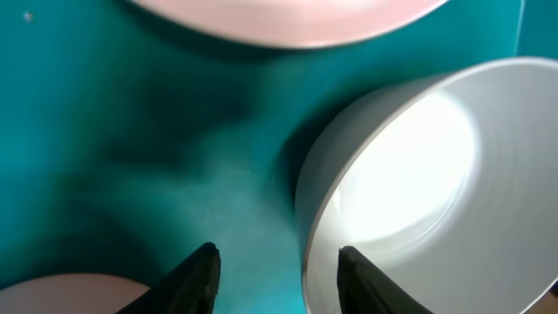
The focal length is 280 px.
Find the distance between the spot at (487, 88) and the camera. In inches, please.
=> 4.2 in.
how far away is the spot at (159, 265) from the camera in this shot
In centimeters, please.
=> 12.4 cm.
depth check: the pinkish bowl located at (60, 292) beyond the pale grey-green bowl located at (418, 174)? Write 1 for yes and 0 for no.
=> 0
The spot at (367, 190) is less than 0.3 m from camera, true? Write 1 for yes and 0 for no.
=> 1
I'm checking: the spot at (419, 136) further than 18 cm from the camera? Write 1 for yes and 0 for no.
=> 0
